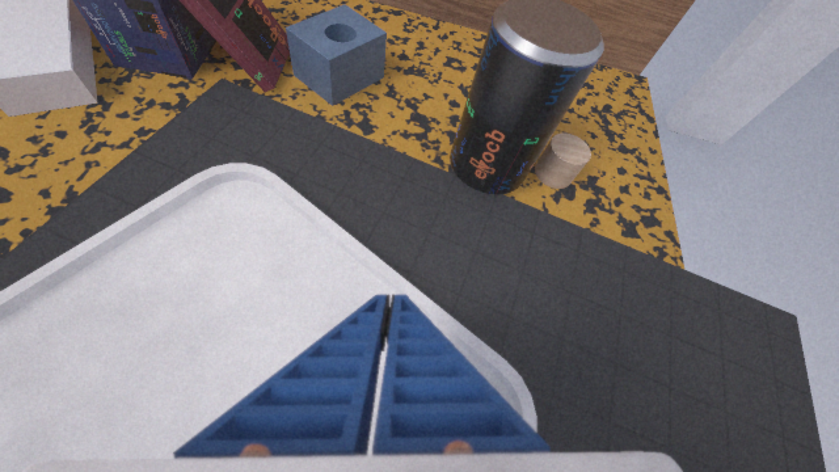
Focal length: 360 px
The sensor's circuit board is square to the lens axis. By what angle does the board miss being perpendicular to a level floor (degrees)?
58
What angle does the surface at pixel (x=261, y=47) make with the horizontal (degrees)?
57
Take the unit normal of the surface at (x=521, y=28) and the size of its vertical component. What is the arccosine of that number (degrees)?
1
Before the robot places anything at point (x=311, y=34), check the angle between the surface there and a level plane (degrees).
1
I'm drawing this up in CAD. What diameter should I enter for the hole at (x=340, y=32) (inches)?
1.0
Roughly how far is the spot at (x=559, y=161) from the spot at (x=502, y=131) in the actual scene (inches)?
3.1
